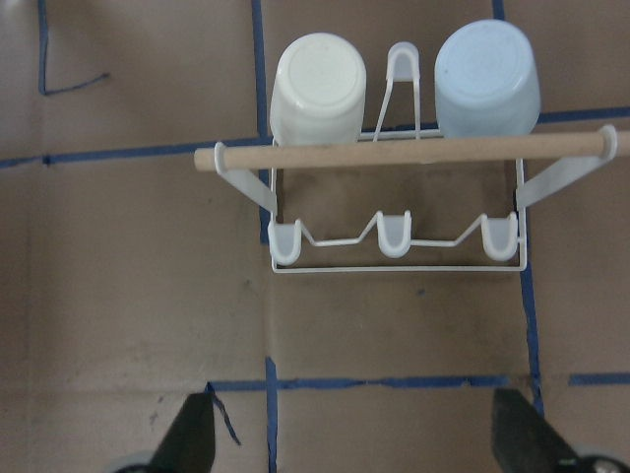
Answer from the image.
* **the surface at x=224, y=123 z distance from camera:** 46.1 cm
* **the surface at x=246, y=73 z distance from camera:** 46.4 cm
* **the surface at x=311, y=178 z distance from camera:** 44.6 cm
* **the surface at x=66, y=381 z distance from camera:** 45.5 cm
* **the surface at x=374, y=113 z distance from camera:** 44.5 cm
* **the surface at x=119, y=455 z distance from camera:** 44.3 cm
